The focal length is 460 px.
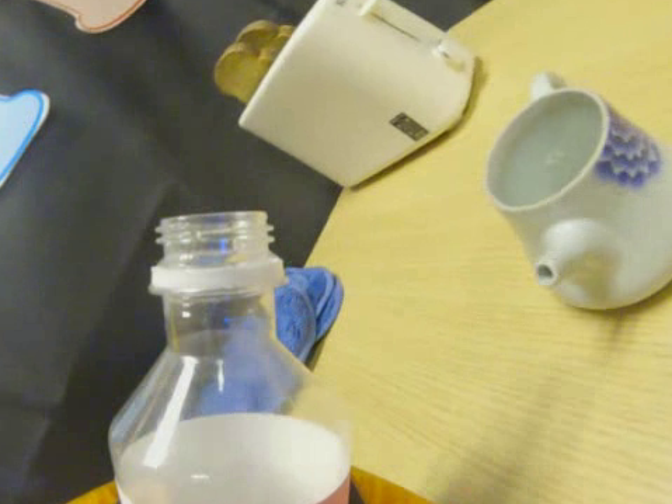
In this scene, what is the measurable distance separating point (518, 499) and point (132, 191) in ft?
1.59

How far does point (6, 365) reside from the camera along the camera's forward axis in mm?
387

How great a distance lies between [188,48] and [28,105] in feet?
0.73

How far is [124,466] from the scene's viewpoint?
0.09 meters

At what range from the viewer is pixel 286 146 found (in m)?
0.49

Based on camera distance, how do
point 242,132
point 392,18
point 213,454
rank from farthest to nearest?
point 242,132, point 392,18, point 213,454

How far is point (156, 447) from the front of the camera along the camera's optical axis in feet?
0.28

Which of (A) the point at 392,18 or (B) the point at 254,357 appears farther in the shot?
(A) the point at 392,18

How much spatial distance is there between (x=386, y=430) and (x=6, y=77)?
59.5cm

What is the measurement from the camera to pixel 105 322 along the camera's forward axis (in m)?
0.44

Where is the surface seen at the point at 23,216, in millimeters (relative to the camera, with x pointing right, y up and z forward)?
(-346, 52, 414)

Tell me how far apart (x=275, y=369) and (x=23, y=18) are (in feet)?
2.13

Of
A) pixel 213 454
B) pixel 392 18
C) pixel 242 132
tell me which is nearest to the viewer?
pixel 213 454

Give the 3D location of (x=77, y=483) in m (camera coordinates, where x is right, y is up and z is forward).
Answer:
(-0.295, -0.319, 0.405)

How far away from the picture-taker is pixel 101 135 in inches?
17.71

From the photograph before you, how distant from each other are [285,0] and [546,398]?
2.168 feet

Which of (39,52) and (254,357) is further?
(39,52)

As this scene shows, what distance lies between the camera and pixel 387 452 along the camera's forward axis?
0.771ft

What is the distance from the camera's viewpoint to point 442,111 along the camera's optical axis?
358mm

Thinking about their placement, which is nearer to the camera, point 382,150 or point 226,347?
point 226,347

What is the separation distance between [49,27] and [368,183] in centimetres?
48.1

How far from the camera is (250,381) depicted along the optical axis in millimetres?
97

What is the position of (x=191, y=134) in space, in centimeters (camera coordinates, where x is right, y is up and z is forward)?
(-16.4, 16.2, 49.6)
